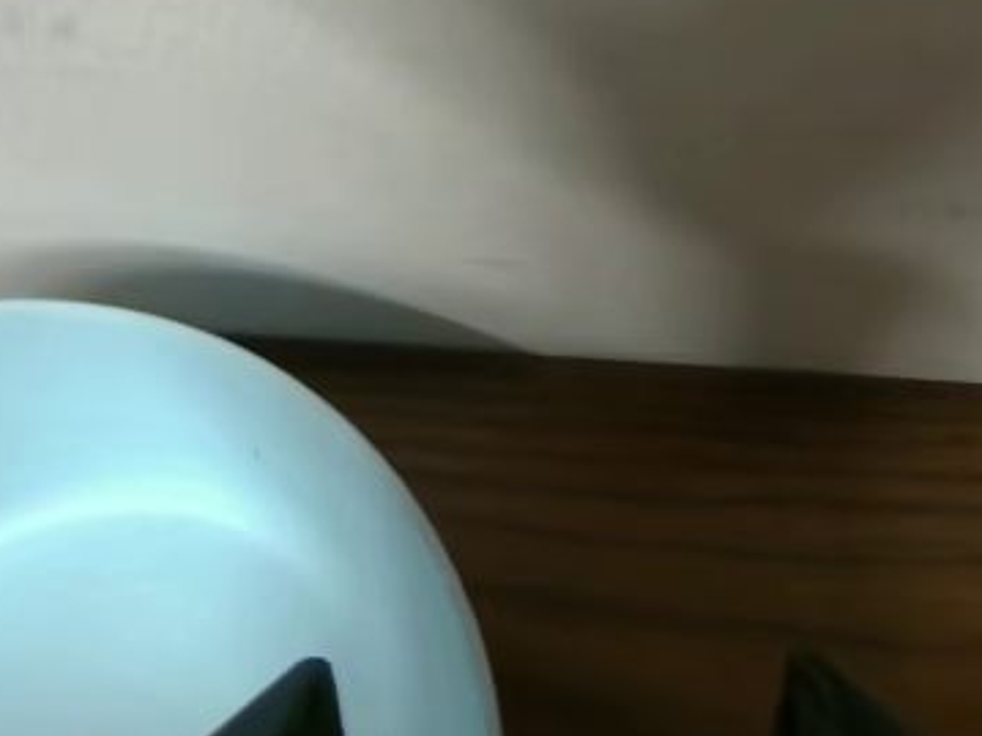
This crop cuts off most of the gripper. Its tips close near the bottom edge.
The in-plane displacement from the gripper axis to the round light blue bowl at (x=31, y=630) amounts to 3.2 inches left and 0.8 inches down.
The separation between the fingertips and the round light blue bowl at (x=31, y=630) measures 3.7 inches.
